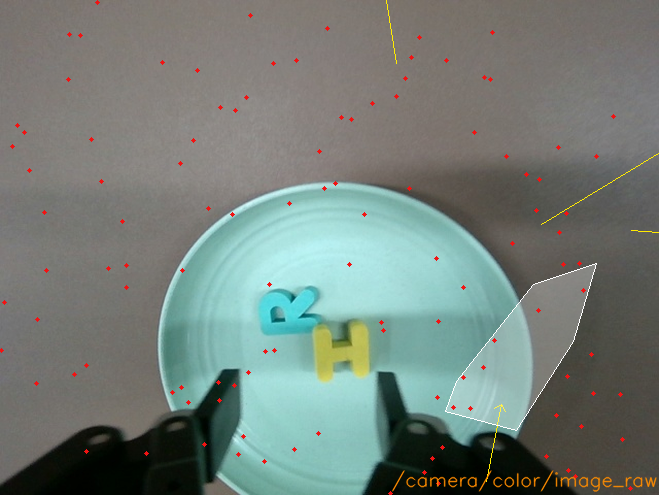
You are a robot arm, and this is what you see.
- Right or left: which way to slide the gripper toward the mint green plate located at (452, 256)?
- Right.
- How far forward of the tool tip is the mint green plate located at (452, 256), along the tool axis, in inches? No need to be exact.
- Approx. 2 in.
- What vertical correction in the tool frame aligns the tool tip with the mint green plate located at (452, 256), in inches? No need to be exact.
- Up by 2 in.
